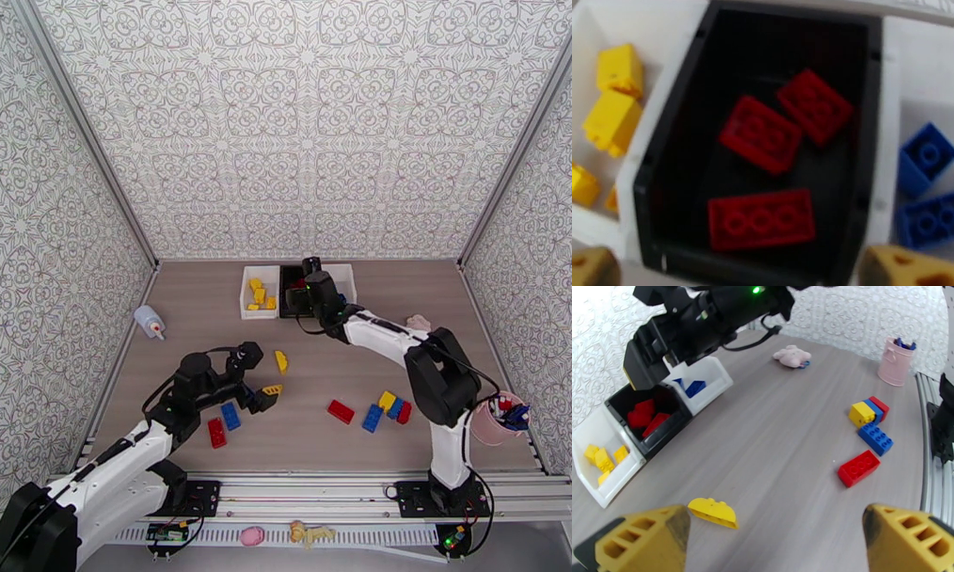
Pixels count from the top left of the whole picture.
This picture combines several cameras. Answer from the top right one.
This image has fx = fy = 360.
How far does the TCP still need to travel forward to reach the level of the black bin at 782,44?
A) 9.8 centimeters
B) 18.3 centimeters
B
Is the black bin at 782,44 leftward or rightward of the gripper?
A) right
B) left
A
